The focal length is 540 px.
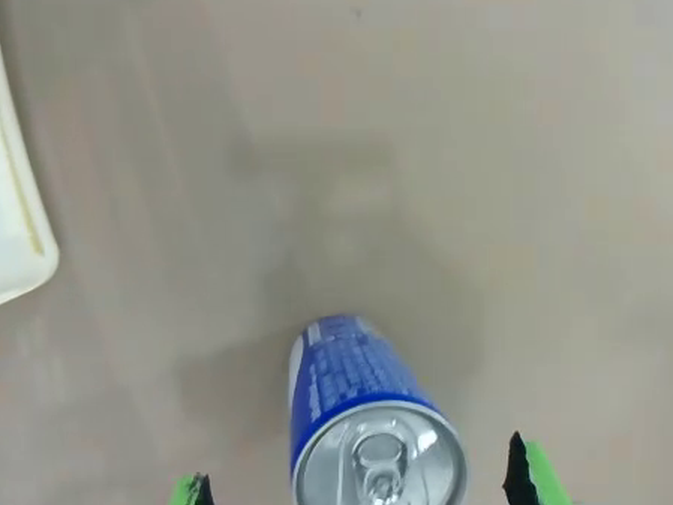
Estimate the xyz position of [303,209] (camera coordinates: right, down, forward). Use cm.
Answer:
(-1.6, -2.1, 26.5)

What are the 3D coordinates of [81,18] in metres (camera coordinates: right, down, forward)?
(-0.134, -0.125, 0.249)

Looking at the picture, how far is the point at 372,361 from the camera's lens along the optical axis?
17.8cm

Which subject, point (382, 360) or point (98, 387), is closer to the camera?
point (382, 360)

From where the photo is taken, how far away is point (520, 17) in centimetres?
26.8

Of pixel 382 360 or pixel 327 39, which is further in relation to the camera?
pixel 327 39

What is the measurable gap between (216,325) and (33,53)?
17.7cm

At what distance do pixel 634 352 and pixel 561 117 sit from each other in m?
0.144

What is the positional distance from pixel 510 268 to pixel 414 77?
0.111 m

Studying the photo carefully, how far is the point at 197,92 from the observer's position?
0.257 metres

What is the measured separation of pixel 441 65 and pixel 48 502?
1.070 ft

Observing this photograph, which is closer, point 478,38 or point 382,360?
point 382,360

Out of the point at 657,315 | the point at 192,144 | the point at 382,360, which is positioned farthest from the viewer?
the point at 657,315

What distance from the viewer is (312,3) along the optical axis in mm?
259

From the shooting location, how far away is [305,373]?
0.192m

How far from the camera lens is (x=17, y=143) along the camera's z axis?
0.242m

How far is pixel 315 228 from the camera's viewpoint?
0.266 m

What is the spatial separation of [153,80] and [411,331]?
183mm

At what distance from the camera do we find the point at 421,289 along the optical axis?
10.73 inches

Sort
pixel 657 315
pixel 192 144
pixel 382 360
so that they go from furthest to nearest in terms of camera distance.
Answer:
1. pixel 657 315
2. pixel 192 144
3. pixel 382 360

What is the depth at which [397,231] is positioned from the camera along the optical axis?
269 mm

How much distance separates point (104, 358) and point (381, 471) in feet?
0.585

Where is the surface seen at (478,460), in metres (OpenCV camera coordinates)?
(0.079, 0.116, 0.281)
